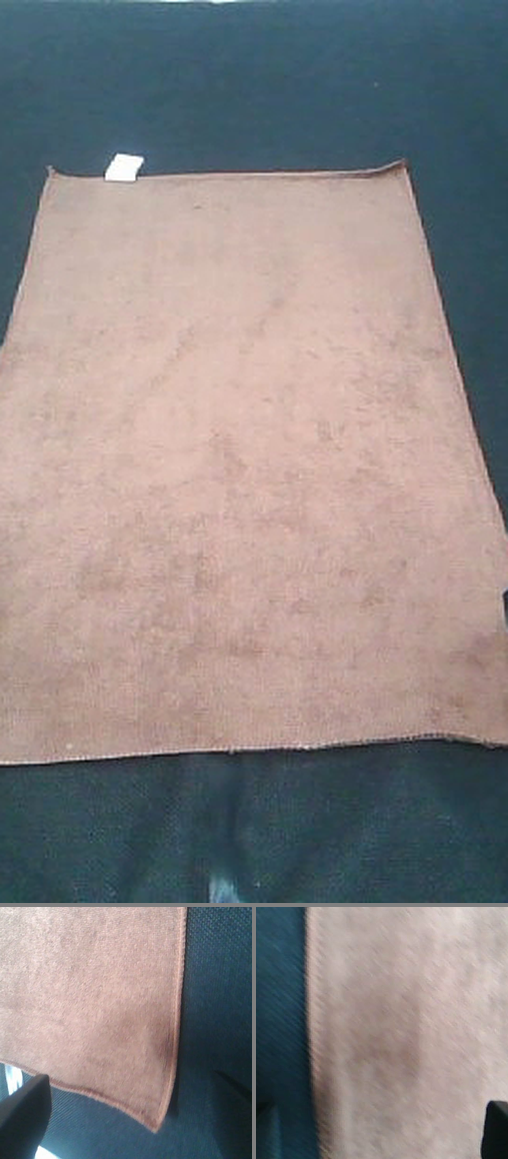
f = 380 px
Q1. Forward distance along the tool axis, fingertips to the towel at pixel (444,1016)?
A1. Approximately 2 inches.

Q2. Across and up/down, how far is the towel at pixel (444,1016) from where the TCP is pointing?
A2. Right by 1 inch and up by 1 inch.

